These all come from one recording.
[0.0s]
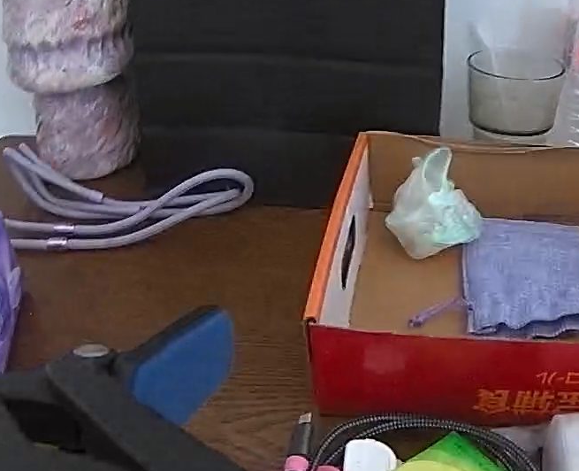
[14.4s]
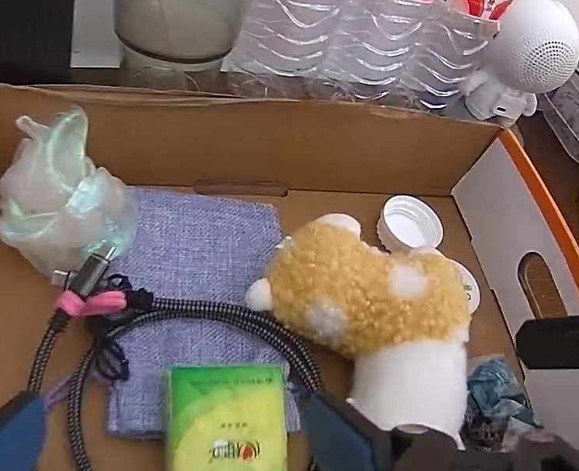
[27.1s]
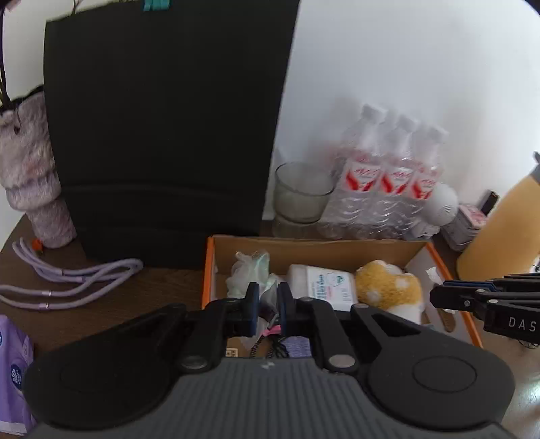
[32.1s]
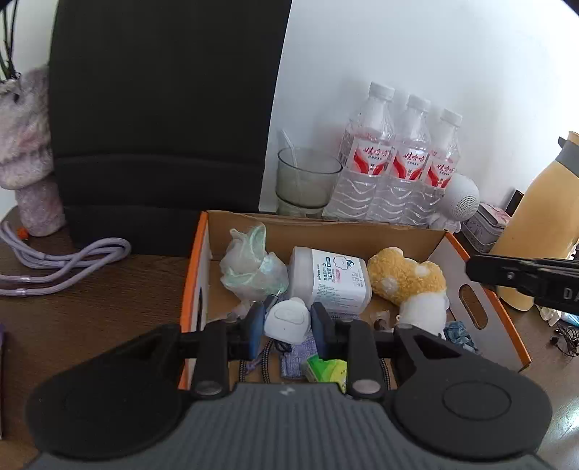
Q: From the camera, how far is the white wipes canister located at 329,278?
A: About 10.4 in.
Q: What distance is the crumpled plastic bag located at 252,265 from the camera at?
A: About 9.9 in.
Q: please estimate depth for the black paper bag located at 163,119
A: About 8.5 in.
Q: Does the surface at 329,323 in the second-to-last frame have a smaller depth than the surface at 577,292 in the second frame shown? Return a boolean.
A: True
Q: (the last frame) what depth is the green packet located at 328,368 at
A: About 7.9 in.
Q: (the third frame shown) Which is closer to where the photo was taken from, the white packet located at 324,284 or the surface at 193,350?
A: The surface at 193,350.
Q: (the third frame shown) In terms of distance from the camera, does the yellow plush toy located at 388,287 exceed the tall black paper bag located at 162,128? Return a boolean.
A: True
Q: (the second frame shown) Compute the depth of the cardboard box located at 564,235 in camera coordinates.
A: About 12.3 in.
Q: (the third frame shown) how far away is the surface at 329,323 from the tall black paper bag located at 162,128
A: About 8.4 in.
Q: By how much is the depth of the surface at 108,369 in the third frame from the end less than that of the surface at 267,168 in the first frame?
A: 11.9 in.
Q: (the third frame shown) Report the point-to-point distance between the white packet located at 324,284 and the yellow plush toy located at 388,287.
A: About 3.5 in.
